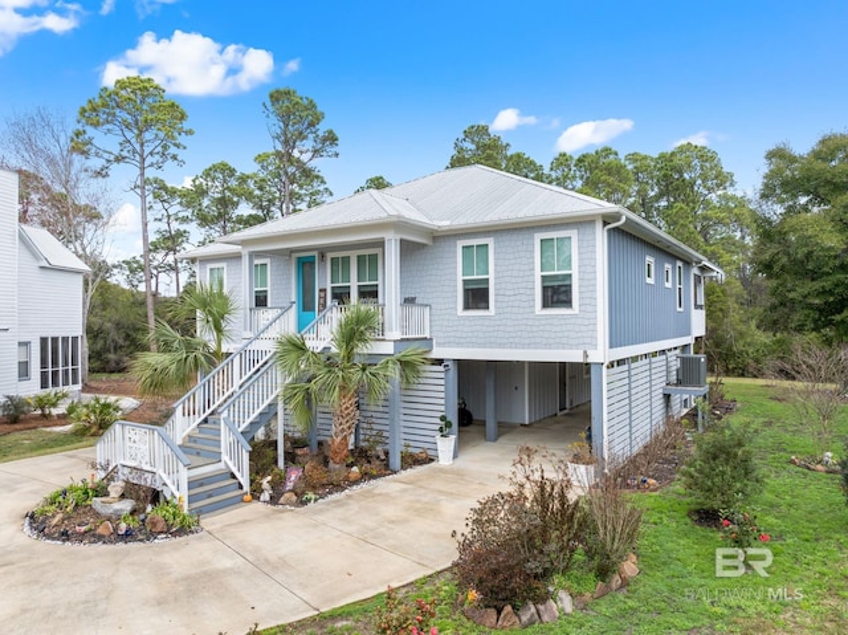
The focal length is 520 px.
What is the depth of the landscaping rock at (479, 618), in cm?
468.8
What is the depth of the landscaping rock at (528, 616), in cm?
464.8
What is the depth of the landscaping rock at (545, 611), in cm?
470.7
